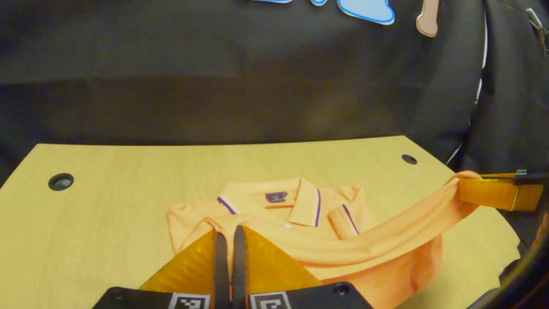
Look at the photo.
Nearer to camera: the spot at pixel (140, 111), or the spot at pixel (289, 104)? the spot at pixel (140, 111)
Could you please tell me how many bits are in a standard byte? Eight bits
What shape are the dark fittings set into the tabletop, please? They are round, looking like ovals from this angle.
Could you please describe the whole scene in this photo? A light orange collared garment lies on a pale yellow, wood-look table, with part of it pulled up towards the right by a gripper. Another gripper with orange-yellow fingers and black-and-white markers reaches in from the bottom of the view. Dark fabric hangs behind the table, with a few blue and brown shapes at the top.
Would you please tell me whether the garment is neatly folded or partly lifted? It is partly lifted, with one part stretched up towards the right.
